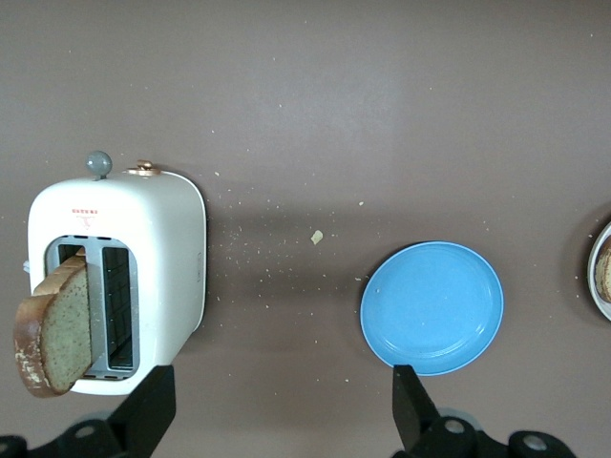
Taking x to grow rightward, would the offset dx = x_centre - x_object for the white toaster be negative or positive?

positive

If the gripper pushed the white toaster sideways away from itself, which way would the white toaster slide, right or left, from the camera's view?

left

